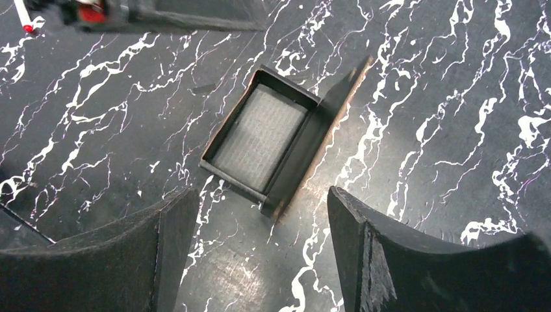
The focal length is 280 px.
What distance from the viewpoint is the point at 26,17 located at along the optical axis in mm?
374

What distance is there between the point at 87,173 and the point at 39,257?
338 mm

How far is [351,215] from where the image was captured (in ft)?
0.341

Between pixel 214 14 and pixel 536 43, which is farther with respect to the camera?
pixel 536 43

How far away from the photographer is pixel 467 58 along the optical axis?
0.360 m

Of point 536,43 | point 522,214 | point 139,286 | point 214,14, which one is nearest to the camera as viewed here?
point 139,286

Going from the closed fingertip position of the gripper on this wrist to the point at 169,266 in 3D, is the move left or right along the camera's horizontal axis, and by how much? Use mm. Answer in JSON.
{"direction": "left", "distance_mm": 33}

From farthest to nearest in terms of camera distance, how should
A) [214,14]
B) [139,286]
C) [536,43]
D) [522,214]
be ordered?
[536,43], [522,214], [214,14], [139,286]

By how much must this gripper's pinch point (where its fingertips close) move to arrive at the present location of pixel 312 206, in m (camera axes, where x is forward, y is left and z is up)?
(0.173, -0.050, -0.037)

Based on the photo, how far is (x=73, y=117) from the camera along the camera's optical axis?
348mm

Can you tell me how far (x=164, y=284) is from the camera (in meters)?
0.103

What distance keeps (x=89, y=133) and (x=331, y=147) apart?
29.6 centimetres

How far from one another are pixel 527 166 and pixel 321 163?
24.4 centimetres

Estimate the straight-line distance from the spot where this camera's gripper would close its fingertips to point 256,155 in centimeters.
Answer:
18.8

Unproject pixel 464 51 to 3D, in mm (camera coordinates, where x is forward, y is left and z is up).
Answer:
(363, -245, 140)

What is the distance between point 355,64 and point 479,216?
0.761ft

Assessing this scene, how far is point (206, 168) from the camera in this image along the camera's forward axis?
1.076 ft

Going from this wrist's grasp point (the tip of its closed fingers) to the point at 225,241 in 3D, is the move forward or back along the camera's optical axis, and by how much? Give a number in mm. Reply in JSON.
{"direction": "forward", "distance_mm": 165}

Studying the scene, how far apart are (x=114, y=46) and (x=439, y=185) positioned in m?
0.444

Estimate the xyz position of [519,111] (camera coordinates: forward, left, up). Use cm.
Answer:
(34.4, -30.1, 5.9)

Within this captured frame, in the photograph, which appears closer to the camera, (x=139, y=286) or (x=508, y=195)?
(x=139, y=286)

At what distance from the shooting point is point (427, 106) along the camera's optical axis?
34.7 cm

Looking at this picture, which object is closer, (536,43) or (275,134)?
(275,134)

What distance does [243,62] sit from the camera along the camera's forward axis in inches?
14.26

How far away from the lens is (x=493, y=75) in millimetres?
355

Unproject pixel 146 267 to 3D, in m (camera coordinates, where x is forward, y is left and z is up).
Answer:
(0.088, 0.041, -0.034)

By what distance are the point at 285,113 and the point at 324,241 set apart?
0.157 metres
